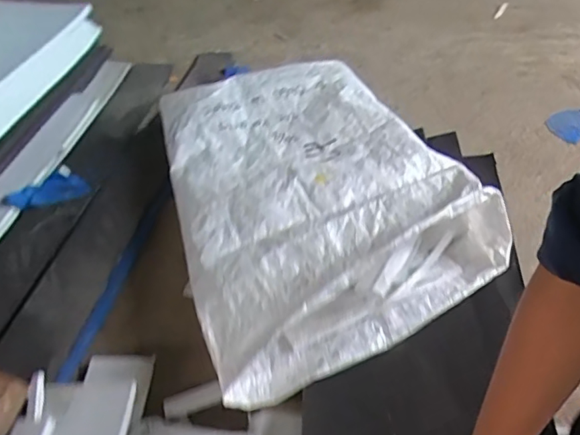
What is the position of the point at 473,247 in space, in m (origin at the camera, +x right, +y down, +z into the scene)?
(0.294, 0.049, 0.809)

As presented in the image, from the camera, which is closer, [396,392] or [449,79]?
[396,392]

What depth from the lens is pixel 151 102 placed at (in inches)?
56.09

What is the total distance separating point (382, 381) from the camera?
2.225 ft

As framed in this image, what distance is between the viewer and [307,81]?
115.0 cm

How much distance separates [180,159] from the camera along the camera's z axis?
3.354 feet

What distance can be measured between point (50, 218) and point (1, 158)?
27.8cm

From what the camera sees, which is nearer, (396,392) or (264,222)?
(396,392)

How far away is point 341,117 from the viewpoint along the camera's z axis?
3.423 feet

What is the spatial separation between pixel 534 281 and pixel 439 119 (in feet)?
3.136

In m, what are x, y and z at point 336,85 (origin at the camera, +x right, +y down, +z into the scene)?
(0.102, -0.290, 1.126)

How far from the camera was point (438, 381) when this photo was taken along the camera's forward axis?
66.2cm

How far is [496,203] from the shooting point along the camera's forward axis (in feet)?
2.374

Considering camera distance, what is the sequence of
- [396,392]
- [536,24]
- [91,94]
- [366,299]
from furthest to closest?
[536,24] > [91,94] > [366,299] > [396,392]

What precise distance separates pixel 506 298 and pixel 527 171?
44.3cm

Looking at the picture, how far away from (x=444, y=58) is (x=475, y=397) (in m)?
1.134

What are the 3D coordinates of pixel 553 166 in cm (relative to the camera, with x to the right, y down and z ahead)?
(56.5, -10.8, 107.1)

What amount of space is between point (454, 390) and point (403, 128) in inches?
19.67

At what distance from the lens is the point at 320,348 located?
72.6 cm

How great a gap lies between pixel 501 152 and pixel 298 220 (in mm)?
560

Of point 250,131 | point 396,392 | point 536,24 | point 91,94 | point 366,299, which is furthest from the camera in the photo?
point 536,24

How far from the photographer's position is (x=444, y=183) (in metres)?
0.771
